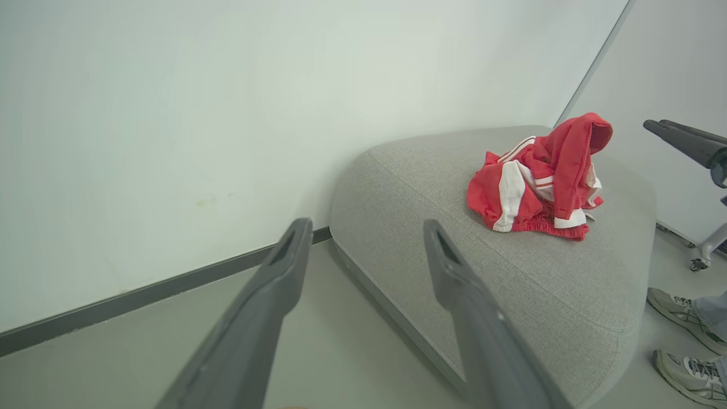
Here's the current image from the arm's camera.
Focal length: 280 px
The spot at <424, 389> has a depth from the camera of 0.527 m.
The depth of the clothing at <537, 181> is 0.392 m.
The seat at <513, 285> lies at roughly 0.382 m from the camera.
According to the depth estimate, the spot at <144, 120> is 0.365 m from the camera.
